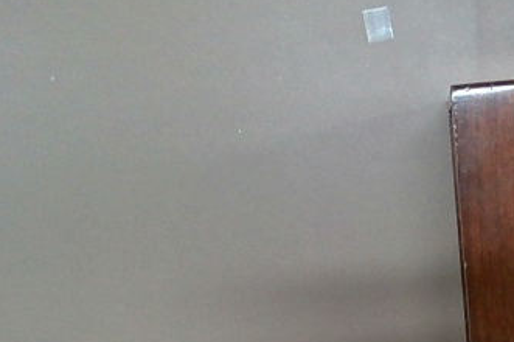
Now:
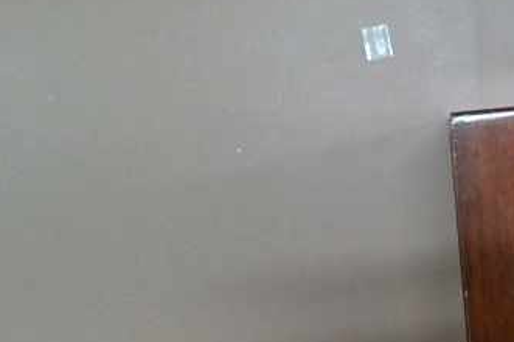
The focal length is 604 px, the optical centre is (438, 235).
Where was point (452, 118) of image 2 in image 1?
[453, 92]
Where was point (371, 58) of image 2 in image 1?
[372, 40]
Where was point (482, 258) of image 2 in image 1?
[481, 230]
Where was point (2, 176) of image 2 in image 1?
[4, 155]
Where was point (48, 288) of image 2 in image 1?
[50, 267]
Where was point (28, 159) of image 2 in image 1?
[30, 138]
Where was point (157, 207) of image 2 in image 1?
[158, 187]
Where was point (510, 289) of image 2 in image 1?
[508, 261]
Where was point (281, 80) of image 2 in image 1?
[283, 61]
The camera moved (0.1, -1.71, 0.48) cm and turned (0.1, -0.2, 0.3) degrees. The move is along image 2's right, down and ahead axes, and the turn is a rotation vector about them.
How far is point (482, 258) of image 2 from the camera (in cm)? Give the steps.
In image 1: (481, 230)
Lens distortion: small
Without the rotation = (481, 230) rotated by (-0.1, 0.2, -0.3) degrees = (483, 231)
Shift in y = 231 − 258 = -27 px
Pixels from centre = 231 − 235 = -4 px
Depth = (focal length × move down − pixels from centre × move ahead) ÷ shift = (604 × (-1.71) − (-4) × 0.48) ÷ (-27) = (-1032.84 − (-1.92)) ÷ (-27) = -1030.92 ÷ (-27) = 38.2 cm
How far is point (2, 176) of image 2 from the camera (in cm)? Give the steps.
In image 1: (4, 155)
Lens distortion: too large to triangulate
Depth ≈ 57.0 cm
